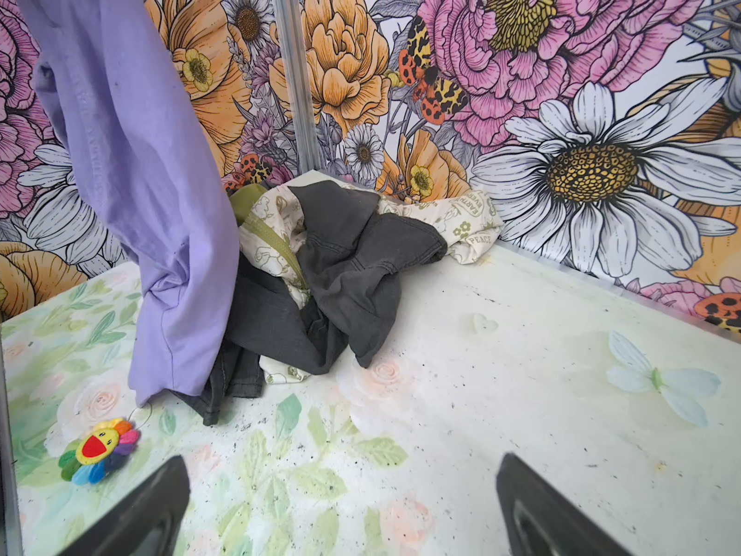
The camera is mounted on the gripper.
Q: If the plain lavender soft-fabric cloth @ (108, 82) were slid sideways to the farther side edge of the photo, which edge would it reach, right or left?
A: Right
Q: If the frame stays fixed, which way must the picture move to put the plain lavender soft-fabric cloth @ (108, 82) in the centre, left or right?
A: Right
